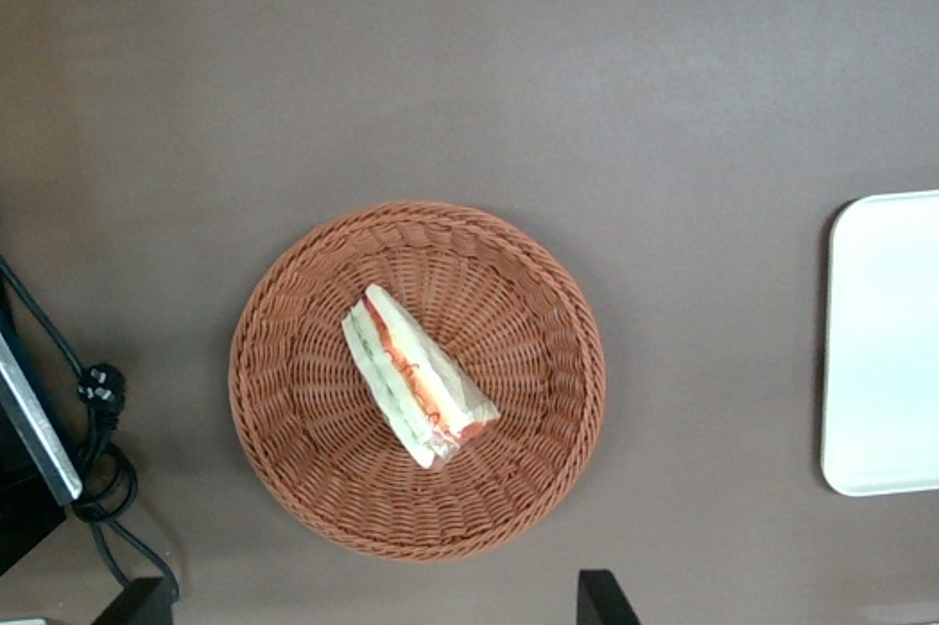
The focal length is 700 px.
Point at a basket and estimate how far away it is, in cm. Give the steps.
Location: (486, 291)
Endpoints: (230, 380), (604, 380)
Apparent span = 604 − 230 = 374 px
Actual span ≈ 29.1 cm
Distance = focal length × actual span / apparent span = 700 × 29.1 / 374 = 54.5 cm
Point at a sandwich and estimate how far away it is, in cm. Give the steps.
Location: (434, 407)
Endpoints: (379, 402), (437, 347)
Apparent span = √((437 − 379)² + (402 − 347)²) = 80 px
Actual span ≈ 6.1 cm
Distance = focal length × actual span / apparent span = 700 × 6.1 / 80 = 53.4 cm
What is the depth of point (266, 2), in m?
0.52
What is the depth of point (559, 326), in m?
0.55
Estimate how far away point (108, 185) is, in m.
0.55
